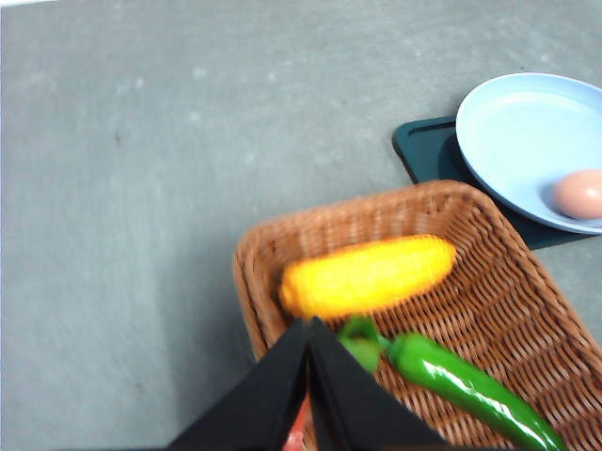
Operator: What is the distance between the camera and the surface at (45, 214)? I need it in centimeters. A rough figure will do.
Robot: Approx. 37 centimeters
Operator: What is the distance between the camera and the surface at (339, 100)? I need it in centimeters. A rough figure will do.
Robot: Approx. 48 centimeters
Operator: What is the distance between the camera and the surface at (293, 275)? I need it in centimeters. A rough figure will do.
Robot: Approx. 28 centimeters
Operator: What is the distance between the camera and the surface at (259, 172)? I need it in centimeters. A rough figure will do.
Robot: Approx. 41 centimeters
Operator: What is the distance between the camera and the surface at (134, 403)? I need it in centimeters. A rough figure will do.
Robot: Approx. 29 centimeters
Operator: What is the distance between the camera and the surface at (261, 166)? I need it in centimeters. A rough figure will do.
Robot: Approx. 42 centimeters
